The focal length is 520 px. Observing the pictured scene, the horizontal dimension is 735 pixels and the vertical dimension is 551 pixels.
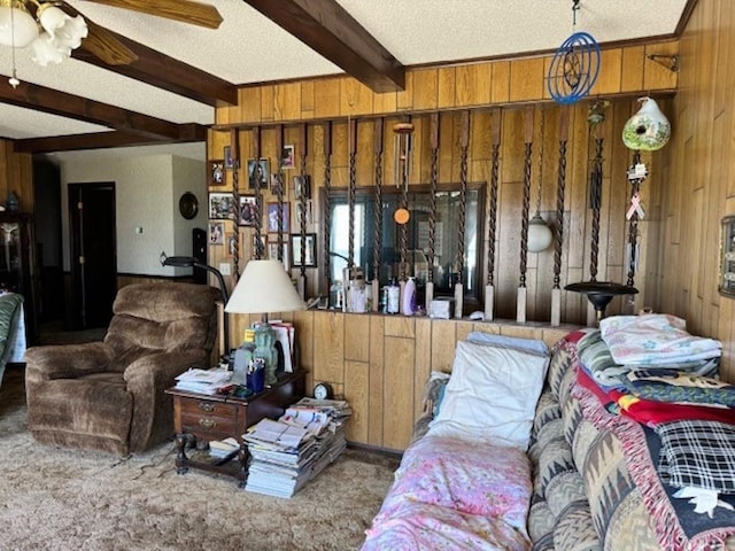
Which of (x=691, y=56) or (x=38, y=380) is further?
(x=38, y=380)

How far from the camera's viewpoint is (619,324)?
5.80ft

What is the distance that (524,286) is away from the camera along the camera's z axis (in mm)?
2961

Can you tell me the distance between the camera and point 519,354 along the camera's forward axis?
8.30 ft

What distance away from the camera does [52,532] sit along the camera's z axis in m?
2.31

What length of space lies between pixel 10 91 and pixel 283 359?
251cm

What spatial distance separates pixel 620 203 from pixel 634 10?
5.40 ft

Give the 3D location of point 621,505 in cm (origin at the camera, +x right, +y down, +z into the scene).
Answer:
(56, 51, 114)

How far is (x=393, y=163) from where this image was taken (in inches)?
160

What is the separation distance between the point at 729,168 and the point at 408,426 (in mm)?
2148

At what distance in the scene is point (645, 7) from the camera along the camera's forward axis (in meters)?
2.21

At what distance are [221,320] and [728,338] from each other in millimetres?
2907

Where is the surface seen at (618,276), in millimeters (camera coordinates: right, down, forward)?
(1767, 4, 3639)

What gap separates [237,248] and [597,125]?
241cm

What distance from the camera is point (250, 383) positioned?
279cm

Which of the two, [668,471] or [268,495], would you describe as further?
[268,495]

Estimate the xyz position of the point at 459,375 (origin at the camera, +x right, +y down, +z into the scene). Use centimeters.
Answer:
(45, 49, 254)

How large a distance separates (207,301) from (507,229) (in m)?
2.25

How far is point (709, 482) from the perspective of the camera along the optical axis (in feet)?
3.02

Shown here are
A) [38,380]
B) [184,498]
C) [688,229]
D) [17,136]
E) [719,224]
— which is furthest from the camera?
[17,136]

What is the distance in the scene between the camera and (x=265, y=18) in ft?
7.75

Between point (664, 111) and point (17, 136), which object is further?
point (17, 136)

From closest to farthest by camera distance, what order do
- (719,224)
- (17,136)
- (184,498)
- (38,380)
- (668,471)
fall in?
(668,471) < (719,224) < (184,498) < (38,380) < (17,136)
